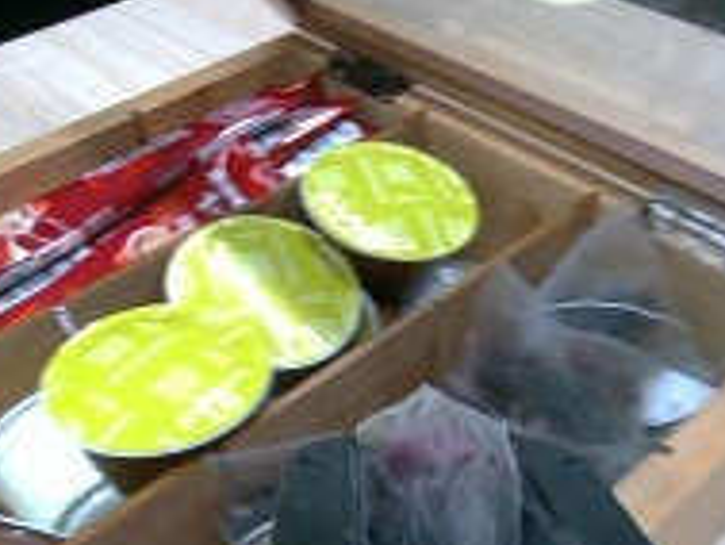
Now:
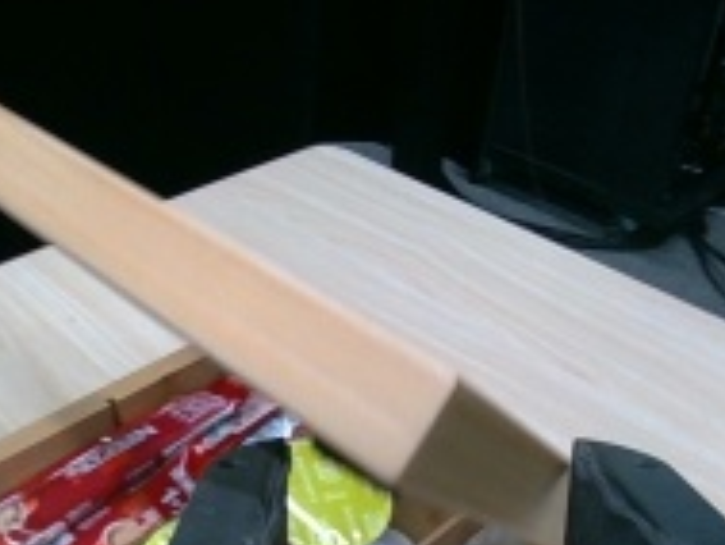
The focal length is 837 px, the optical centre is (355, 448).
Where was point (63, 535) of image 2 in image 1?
[80, 247]
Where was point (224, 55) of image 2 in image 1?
out of view
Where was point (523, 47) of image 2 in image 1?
out of view
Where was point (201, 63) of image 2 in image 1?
out of view
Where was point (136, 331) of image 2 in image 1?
hidden
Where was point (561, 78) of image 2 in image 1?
out of view
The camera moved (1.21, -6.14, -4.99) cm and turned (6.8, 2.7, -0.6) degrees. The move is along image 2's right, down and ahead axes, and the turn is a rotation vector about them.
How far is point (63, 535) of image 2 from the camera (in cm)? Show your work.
Match in image 1: (80, 247)
Lens distortion: small
Corrected for the turn = (80, 247) rotated by (-6.8, -2.7, 0.6) degrees = (44, 344)
Shift in y = 344 - 535 = -191 px
Pixels from centre = 344 - 448 = -104 px
Depth = (focal length × move down - pixels from centre × move ahead) / shift = (837 × (-6.14) - (-104) × (-4.99)) / (-191) = (-5139.18 - 518.96) / (-191) = -5658.14 / (-191) = 29.6 cm
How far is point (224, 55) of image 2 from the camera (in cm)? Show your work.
Match in image 1: out of view, so can't triangulate
Estimated depth ≈ 120.7 cm
